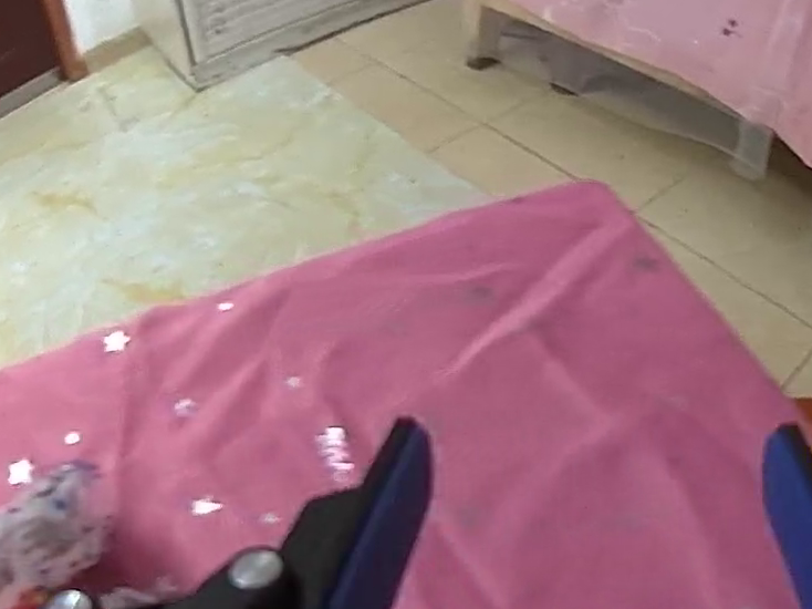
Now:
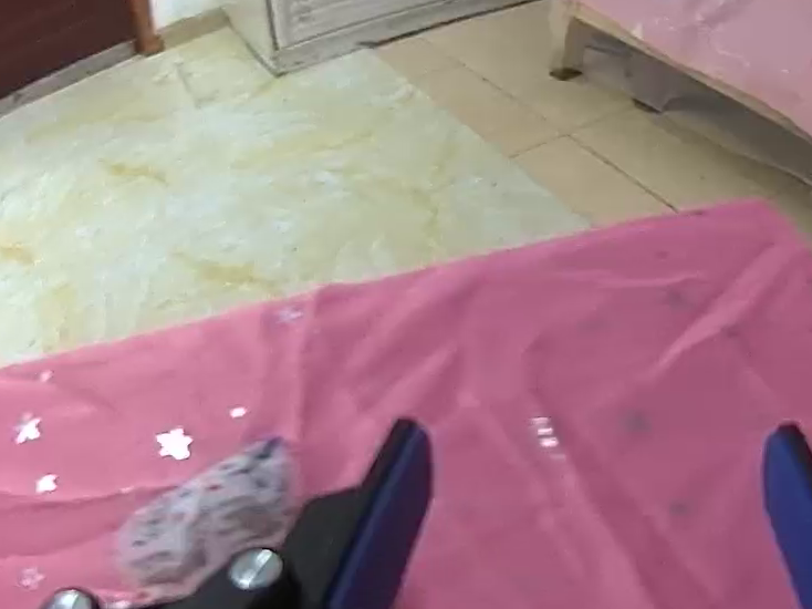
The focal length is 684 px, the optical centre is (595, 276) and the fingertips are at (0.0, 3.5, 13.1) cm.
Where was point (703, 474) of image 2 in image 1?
[493, 480]
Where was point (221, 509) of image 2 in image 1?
[20, 530]
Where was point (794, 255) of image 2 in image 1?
[620, 235]
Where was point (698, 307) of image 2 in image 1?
[506, 299]
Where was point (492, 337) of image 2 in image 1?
[294, 347]
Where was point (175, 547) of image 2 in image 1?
out of view
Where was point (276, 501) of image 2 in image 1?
[68, 519]
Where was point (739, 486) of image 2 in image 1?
[539, 490]
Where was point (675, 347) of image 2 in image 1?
[477, 343]
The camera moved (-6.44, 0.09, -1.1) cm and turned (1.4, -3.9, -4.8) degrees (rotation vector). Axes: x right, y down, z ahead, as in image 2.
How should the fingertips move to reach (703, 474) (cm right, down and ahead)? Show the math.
Same point in image 1: (493, 480)
Lens distortion: small
Corrected for the turn = (493, 480) rotated by (-1.4, 3.9, 4.8) degrees = (522, 489)
Parallax in x = 522 - 703 = -181 px
Pixels from centre = 522 - 595 = -73 px
Depth = (focal length · move right - pixels from centre · move ahead) / parallax = (684 · (-6.44) - (-73) · (-1.1)) / (-181) = (-4404.96 - 80.3) / (-181) = -4485.26 / (-181) = 24.8 cm
Right of the camera ≈ 4.1 cm
Down from the camera ≈ 7.5 cm
From the fingertips = (right, down, depth) - fingertips = (4.1, 7.5, 24.8) - (0.0, 3.5, 13.1) = (4.1, 4.0, 11.7) cm
Would the fingertips close on that exact spot? no
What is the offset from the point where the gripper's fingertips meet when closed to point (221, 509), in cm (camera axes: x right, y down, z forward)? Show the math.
Same point in image 1: (20, 530)
Lens distortion: too large to triangulate
Estimated depth ≈ 15.6 cm
Right of the camera ≈ -10.1 cm
Down from the camera ≈ 6.3 cm
From the fingertips = (right, down, depth) - fingertips = (-10.1, 6.3, 15.6) - (0.0, 3.5, 13.1) = (-10.1, 2.8, 2.5) cm
Would the fingertips close on that exact spot? no
